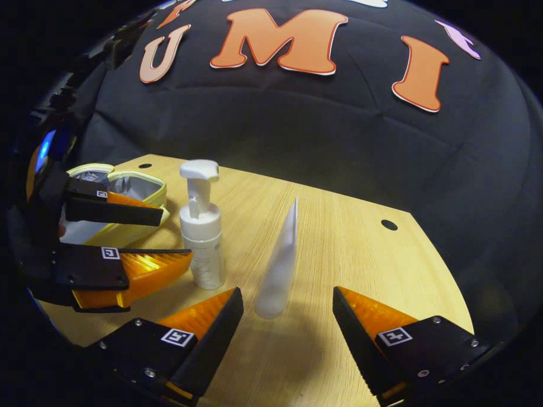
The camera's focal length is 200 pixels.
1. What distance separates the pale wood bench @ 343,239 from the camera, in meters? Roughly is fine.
0.35 meters.
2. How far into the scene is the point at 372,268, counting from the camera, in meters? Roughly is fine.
0.28 meters.
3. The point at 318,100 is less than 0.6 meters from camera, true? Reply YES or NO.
YES.
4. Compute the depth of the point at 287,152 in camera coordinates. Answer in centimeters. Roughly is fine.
53 centimeters.
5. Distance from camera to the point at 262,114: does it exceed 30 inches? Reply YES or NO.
NO.
